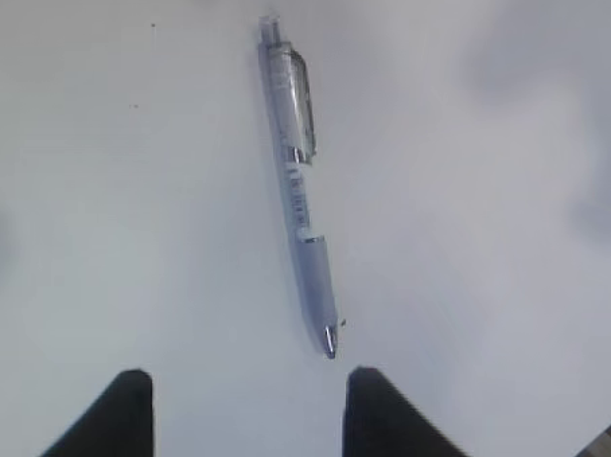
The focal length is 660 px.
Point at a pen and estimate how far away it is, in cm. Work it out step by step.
Pixel: (285, 66)
Endpoints: (279, 26), (329, 356)
Apparent size = √((329 - 279)² + (356 - 26)²) = 334 px
Actual size ≈ 14.6 cm
Distance = focal length · actual size / apparent size = 660 · 14.6 / 334 = 28.9 cm
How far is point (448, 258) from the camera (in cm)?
30.5
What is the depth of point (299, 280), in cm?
29.5
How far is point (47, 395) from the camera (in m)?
0.28
